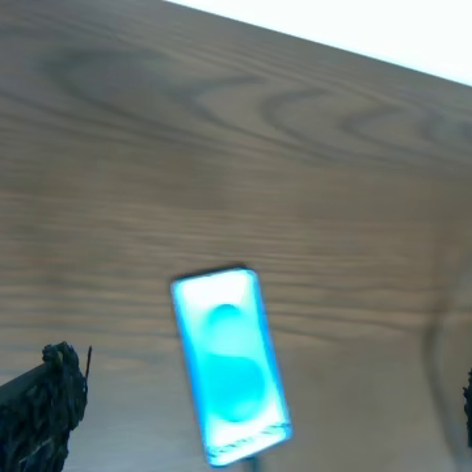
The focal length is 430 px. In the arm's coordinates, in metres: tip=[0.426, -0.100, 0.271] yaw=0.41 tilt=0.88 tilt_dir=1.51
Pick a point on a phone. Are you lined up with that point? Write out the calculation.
Phone: pixel (230, 365)
Going straight down, the gripper lands at: (104, 372)
Error right in the image ≈ 0.100 m
Error up in the image ≈ 0.008 m
Image right, in the arm's axes = (cos(yaw), sin(yaw)) = (cos(0.41), sin(0.41)) = (0.917, 0.399)
Image up, in the arm's axes = (-sin(yaw), cos(yaw)) = (-0.399, 0.917)
Move = error right · image right + error up · image up = 0.100 · (0.917, 0.399) + 0.008 · (-0.399, 0.917) = (0.089, 0.047) m
Goal = tip + move = (0.426, -0.100) + (0.089, 0.047) = (0.515, -0.053) m
Distance to move = √(0.089² + 0.047²) = 0.101 m
Lined up (within 0.02 m)? 0.101 ≥ 0.02, so no
